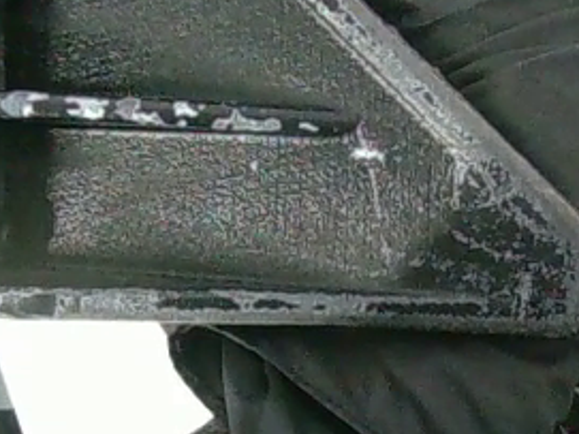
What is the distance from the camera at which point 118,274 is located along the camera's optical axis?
11.0 cm

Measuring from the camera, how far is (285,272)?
4.17 inches

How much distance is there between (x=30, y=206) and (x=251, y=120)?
0.103 ft

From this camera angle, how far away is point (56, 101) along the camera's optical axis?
107mm

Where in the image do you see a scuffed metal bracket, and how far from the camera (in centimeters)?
[216,80], 10.9 centimeters

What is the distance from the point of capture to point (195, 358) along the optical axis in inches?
4.62

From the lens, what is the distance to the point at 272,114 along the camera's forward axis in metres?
0.10

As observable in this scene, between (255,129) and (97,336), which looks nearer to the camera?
(255,129)

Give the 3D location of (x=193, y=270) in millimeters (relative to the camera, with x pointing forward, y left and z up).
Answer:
(109, 12, -7)

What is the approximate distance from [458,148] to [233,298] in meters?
0.03

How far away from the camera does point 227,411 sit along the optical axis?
0.11 meters

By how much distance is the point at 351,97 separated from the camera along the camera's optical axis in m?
0.10

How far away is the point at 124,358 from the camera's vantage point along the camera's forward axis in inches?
12.01

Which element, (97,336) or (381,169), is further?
(97,336)

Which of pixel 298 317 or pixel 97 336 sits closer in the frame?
pixel 298 317

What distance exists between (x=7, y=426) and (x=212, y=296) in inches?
13.20

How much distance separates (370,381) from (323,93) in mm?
36

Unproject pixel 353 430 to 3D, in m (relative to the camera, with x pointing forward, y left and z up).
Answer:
(0.104, -0.008, -0.027)
